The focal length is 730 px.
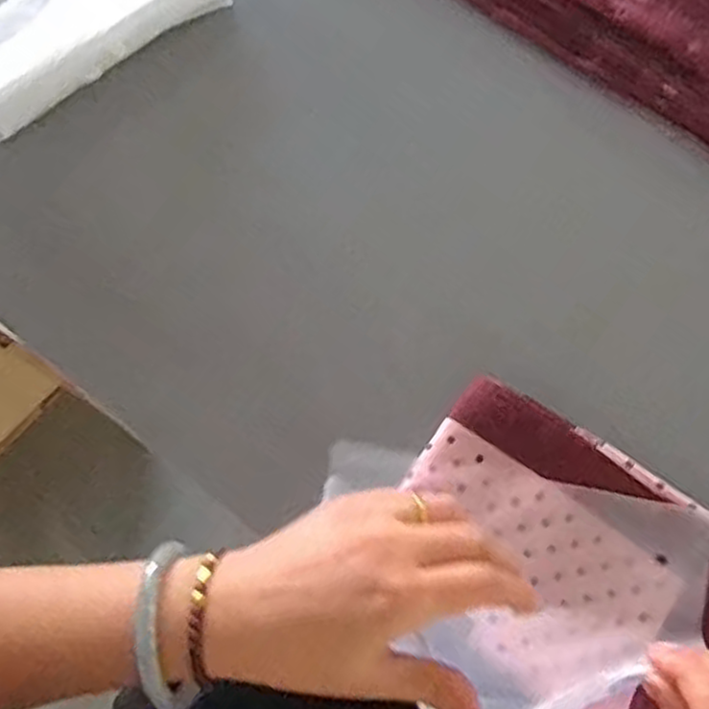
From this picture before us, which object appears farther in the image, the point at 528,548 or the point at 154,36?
the point at 154,36

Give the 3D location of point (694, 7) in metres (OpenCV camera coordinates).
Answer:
(0.282, -0.288, 0.560)

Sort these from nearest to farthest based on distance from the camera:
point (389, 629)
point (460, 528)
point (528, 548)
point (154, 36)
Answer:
1. point (389, 629)
2. point (460, 528)
3. point (528, 548)
4. point (154, 36)

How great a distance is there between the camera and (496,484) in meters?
0.460

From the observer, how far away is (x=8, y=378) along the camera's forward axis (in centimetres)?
98.0

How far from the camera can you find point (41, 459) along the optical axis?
96.7cm

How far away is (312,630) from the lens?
1.063ft

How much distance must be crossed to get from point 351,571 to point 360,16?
47.9 cm

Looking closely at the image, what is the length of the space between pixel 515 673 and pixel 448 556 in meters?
0.125

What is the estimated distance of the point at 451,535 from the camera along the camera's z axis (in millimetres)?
347

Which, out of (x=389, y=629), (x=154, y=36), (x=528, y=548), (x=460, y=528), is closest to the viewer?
(x=389, y=629)

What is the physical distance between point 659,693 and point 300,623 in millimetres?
168

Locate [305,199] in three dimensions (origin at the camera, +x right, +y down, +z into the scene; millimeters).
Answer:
(-44, -150, 695)

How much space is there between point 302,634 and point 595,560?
205 mm

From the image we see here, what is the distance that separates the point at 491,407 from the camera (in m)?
0.465

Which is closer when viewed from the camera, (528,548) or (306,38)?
(528,548)

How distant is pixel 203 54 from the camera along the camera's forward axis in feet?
2.115

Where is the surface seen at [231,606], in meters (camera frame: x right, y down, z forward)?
(-0.051, 0.109, 0.330)

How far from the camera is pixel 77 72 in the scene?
1.999 ft

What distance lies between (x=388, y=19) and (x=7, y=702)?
21.26 inches

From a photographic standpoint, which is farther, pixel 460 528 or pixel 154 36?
pixel 154 36

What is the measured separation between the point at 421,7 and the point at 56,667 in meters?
0.532

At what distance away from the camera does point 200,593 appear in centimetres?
34.0
